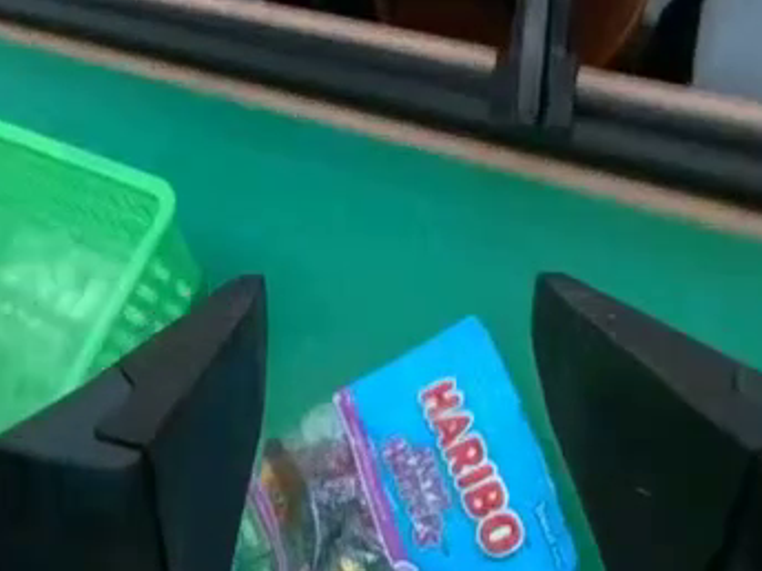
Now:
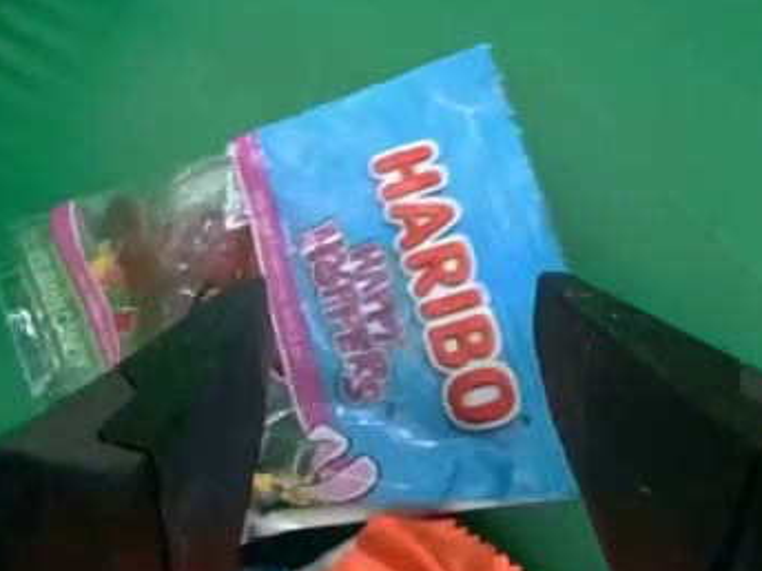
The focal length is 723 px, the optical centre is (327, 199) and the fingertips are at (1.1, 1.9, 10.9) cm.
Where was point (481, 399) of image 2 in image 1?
[500, 535]
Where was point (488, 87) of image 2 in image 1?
[482, 342]
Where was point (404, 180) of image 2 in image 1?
[438, 403]
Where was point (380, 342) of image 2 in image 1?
[435, 506]
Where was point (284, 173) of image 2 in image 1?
[366, 407]
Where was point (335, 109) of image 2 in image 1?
[394, 364]
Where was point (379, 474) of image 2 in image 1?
out of view
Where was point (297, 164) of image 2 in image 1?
[374, 400]
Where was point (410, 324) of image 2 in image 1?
[452, 492]
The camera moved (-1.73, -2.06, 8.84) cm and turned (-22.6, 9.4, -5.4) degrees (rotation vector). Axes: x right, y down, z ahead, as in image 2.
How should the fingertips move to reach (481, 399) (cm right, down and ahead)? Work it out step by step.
In image 1: (500, 535)
Lens distortion: small
Without the rotation = (500, 535) rotated by (22.6, -9.4, 5.4) degrees = (351, 232)
Disparity in y = 232 - 399 = -167 px
Pixels from centre = 232 - 199 = 33 px
Depth = (focal length · move down - pixels from centre · move ahead) / disparity = (723 · (-2.06) - 33 · 8.84) / (-167) = (-1489.38 - 291.72) / (-167) = -1781.1 / (-167) = 10.7 cm
Right of the camera = (x - centre x) · depth / focal length = (481 - 327) · 10.7 / 723 = 2.3 cm
Down from the camera = (y - centre y) · depth / focal length = (399 - 199) · 10.7 / 723 = 3.0 cm
Offset = (right, down, depth) - fingertips = (2.3, 3.0, 10.7) - (1.1, 1.9, 10.9) = (1.2, 1.1, -0.2) cm
Between the fingers? yes
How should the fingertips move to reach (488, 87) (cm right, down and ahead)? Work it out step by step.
In image 1: (482, 342)
Lens distortion: small
Without the rotation = (482, 342) rotated by (22.6, -9.4, 5.4) degrees = (359, 61)
Disparity in x = 359 - 488 = -129 px
Pixels from centre = 359 - 327 = 32 px
Depth = (focal length · move right - pixels from centre · move ahead) / disparity = (723 · (-1.73) - 32 · 8.84) / (-129) = (-1250.79 - 282.88) / (-129) = -1533.67 / (-129) = 11.9 cm
Right of the camera = (x - centre x) · depth / focal length = (488 - 327) · 11.9 / 723 = 2.6 cm
Down from the camera = (y - centre y) · depth / focal length = (87 - 199) · 11.9 / 723 = -1.8 cm
Offset = (right, down, depth) - fingertips = (2.6, -1.8, 11.9) - (1.1, 1.9, 10.9) = (1.5, -3.7, 1.0) cm
Between the fingers? no
